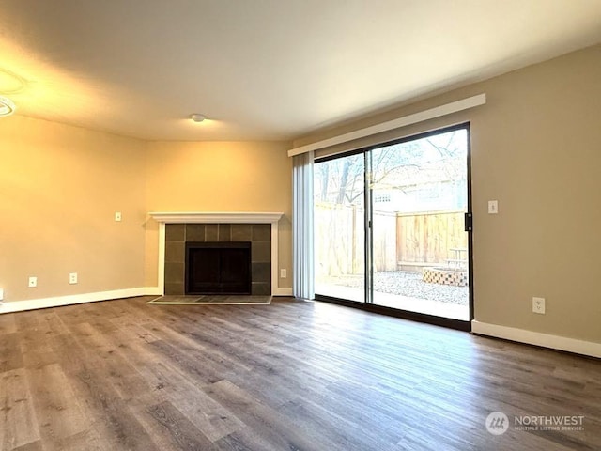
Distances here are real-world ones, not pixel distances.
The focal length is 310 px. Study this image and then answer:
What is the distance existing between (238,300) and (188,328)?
49.7 inches

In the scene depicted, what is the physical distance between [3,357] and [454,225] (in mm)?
3867

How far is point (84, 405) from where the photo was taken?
1601mm

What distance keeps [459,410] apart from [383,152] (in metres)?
2.73

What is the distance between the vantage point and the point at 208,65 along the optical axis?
2.54m

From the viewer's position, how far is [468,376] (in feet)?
6.31

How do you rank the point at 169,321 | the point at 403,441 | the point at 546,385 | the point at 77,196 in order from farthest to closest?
the point at 77,196 → the point at 169,321 → the point at 546,385 → the point at 403,441

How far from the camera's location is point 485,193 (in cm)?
277

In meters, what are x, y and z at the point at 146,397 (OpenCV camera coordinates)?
(-0.83, 0.93, 1.67)

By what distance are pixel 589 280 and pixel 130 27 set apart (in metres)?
3.67

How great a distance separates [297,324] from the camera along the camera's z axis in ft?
10.0

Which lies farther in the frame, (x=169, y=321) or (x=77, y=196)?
(x=77, y=196)

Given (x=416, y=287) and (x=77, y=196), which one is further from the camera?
(x=77, y=196)

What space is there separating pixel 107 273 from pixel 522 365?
4695 millimetres

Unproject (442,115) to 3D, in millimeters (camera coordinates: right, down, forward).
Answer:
(1357, -1053, 2959)

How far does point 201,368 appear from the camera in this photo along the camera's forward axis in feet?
6.72

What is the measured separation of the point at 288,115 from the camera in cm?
361

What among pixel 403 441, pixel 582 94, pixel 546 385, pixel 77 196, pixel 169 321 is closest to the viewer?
pixel 403 441

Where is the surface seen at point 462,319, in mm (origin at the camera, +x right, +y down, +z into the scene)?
(1525, 888, 2920)

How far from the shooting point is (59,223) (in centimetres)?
389

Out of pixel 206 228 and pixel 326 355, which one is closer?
pixel 326 355

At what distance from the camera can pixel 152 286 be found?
459 cm

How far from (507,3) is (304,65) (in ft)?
4.53
